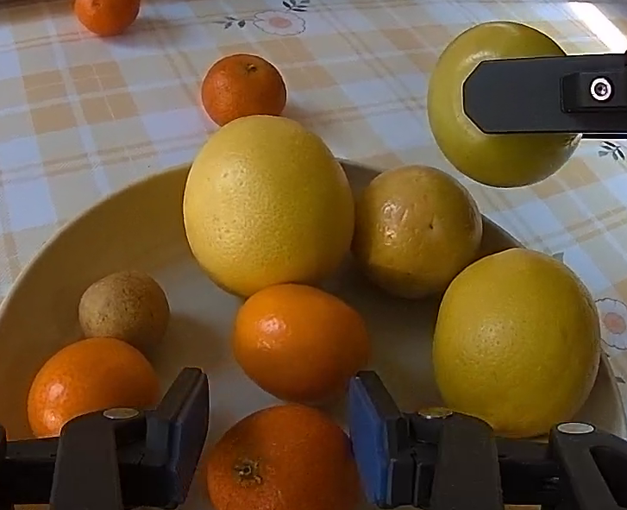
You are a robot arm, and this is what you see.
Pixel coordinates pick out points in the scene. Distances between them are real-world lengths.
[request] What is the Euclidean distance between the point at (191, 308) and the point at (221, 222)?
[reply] Approximately 0.042 m.
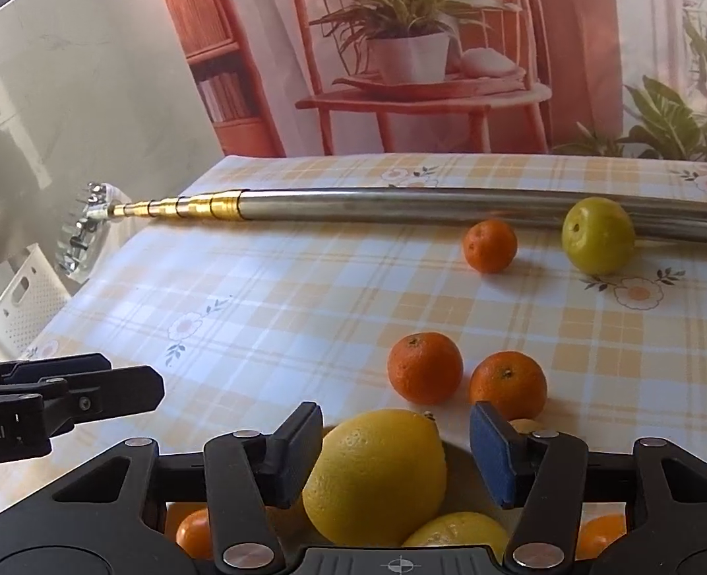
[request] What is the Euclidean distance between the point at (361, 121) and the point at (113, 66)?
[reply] Approximately 0.744 m.
